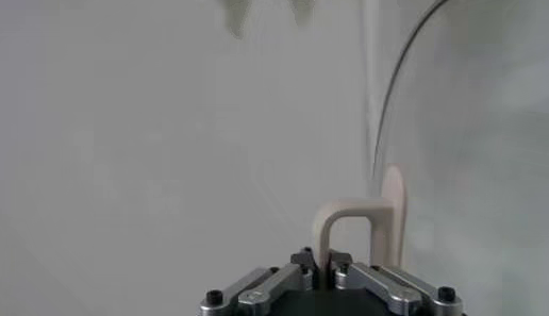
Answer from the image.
Operator: How far is the spot at (90, 44) from where the picture was taken?
Robot: It's roughly 584 millimetres from the lens.
Operator: Could you estimate how far the spot at (90, 232) is from the camera?
Robot: The spot at (90, 232) sits about 615 millimetres away.
Operator: what's the gap in depth from the spot at (447, 149) to the spot at (126, 51)
Robot: About 276 millimetres further away.
Operator: The spot at (90, 44) from the spot at (153, 103), distance?
Robot: Estimated: 131 millimetres.
Operator: Depth estimate for the spot at (153, 103), please.
Robot: The depth is 593 millimetres.
